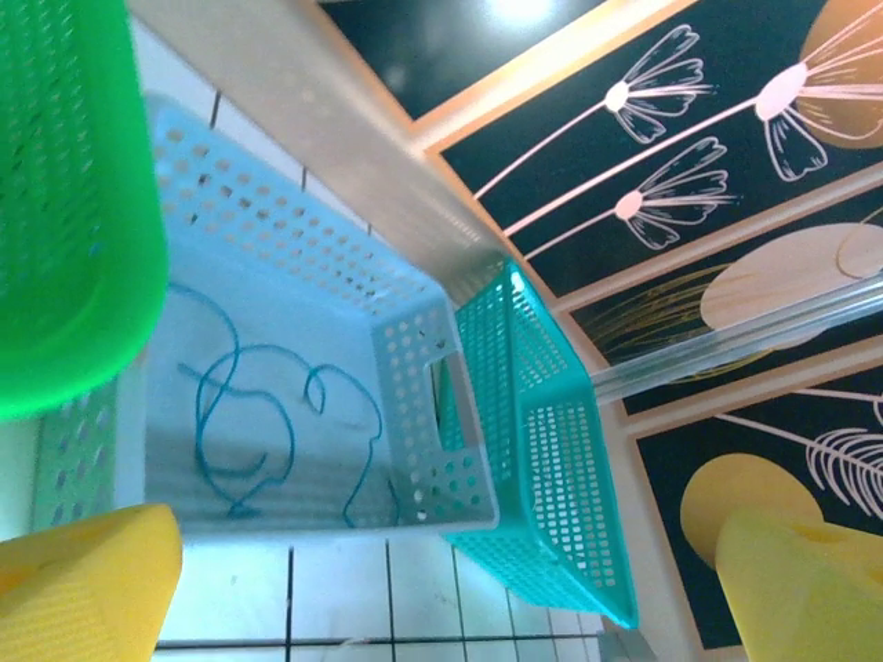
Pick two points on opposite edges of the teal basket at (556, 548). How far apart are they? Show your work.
Real span ≈ 33.8 cm
Edge pixels: (485, 289), (550, 606)
Span in pixels = √((550 − 485)² + (606 − 289)²) = 324 px
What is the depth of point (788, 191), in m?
0.621
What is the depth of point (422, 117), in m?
0.491
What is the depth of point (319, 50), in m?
0.428
